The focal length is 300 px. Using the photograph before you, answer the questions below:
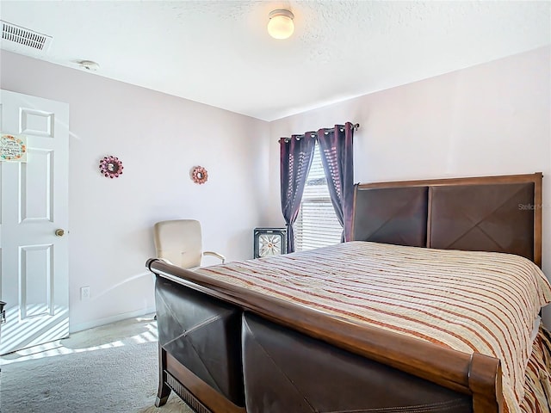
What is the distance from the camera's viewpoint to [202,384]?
1499mm

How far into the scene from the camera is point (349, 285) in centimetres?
143

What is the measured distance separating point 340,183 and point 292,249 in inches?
46.3

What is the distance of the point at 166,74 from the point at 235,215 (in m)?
1.98

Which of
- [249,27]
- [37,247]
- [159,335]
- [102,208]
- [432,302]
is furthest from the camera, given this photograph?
[102,208]

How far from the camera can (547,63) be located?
236 cm

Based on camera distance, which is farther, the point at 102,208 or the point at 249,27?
the point at 102,208

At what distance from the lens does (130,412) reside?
68.4 inches

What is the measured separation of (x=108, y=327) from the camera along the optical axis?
2.94 meters

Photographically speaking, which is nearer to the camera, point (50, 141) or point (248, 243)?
point (50, 141)

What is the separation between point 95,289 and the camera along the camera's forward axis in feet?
9.69

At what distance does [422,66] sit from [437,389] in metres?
2.82

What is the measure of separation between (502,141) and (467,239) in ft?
2.93

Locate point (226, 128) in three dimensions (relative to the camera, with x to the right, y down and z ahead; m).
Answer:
(-0.67, -1.07, 4.06)

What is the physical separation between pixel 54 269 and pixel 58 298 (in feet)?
0.84

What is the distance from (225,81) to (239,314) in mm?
2531

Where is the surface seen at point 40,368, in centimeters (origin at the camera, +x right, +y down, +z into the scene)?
(-173, 120, 219)

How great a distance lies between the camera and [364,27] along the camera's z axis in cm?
212

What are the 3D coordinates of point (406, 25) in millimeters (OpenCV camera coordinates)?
(919, -1268, 2078)

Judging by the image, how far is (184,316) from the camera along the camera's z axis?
1.56m

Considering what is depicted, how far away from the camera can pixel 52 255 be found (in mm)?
2605

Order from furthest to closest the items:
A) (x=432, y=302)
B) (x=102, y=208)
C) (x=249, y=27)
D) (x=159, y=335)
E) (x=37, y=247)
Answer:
(x=102, y=208)
(x=37, y=247)
(x=249, y=27)
(x=159, y=335)
(x=432, y=302)

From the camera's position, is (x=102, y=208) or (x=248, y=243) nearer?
(x=102, y=208)
